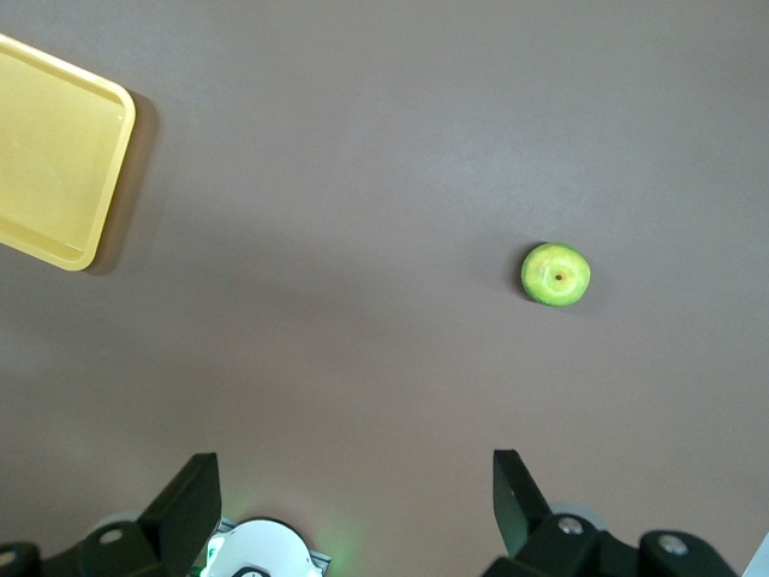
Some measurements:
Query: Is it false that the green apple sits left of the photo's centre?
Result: yes
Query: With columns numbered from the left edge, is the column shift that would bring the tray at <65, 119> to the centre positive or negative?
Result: positive
